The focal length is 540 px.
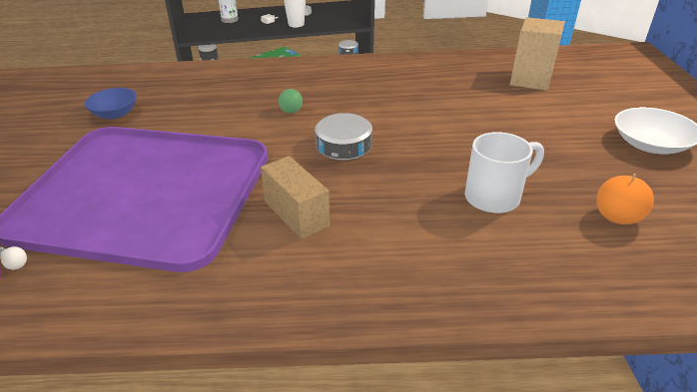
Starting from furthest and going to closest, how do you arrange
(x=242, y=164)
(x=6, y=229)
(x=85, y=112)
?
(x=85, y=112)
(x=242, y=164)
(x=6, y=229)

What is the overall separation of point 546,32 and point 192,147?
1.963 feet

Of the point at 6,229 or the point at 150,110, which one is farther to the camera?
the point at 150,110

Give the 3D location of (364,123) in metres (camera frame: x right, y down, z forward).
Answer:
(0.024, -0.108, 0.812)

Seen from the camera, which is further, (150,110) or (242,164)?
(150,110)

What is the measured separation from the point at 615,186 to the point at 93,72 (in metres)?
0.933

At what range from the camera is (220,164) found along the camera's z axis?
78.5 centimetres

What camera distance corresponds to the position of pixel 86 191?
0.734 metres

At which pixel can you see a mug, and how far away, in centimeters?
(497, 177), 66.7 centimeters

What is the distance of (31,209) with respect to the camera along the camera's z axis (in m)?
0.701

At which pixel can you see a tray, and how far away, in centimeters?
(137,198), 72.0 centimeters

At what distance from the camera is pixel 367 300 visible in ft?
1.911

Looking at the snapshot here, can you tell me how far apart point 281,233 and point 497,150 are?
302mm

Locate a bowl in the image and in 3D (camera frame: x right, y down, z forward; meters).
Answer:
(111, 102), at (-0.414, -0.164, 0.929)

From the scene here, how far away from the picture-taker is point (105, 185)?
29.34 inches

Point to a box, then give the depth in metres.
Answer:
(296, 196), 0.633 metres

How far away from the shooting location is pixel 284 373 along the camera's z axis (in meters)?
1.200

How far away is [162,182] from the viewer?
75.0cm

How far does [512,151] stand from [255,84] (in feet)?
1.637

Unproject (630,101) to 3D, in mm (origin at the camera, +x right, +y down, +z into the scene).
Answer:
(464, -156, 930)

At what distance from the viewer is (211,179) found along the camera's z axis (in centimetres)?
75.6
